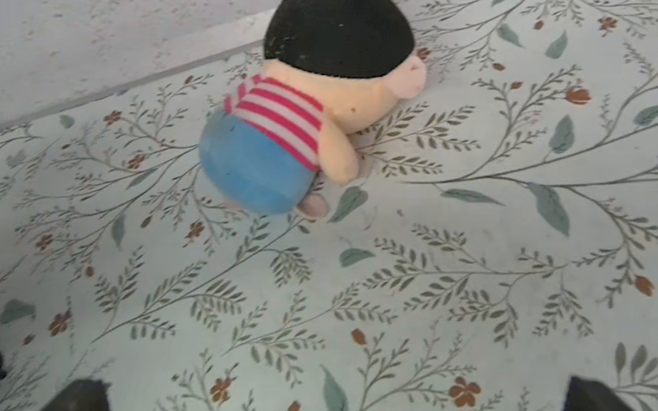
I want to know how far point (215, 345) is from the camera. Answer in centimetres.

34.5

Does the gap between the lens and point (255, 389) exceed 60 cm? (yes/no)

no

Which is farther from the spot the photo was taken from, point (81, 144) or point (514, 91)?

point (81, 144)

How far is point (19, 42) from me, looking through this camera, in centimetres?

53.5

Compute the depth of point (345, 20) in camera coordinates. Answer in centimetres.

33.3

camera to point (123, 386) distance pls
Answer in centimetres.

35.0

